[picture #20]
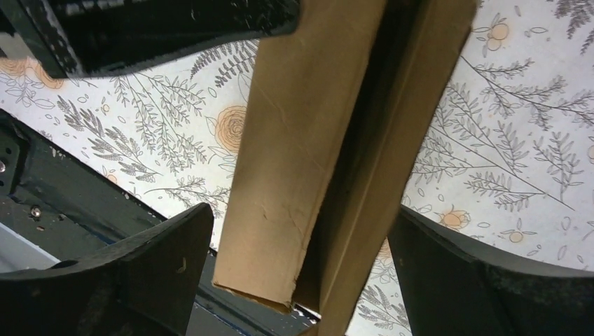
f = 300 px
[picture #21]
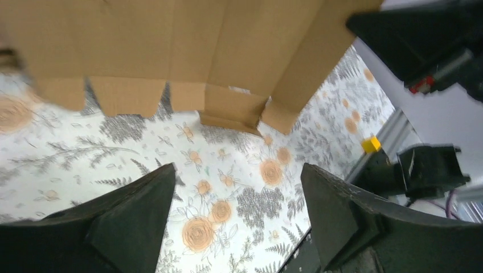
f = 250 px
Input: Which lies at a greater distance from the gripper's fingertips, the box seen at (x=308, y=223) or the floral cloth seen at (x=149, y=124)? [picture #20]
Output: the floral cloth
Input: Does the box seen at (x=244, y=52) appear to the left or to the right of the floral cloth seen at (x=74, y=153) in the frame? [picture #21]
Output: right
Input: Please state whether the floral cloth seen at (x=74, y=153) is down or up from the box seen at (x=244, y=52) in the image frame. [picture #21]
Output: down
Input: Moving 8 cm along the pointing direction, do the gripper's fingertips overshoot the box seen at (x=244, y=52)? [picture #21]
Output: nope
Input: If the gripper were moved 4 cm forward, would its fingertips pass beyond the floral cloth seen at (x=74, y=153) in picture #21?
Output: nope
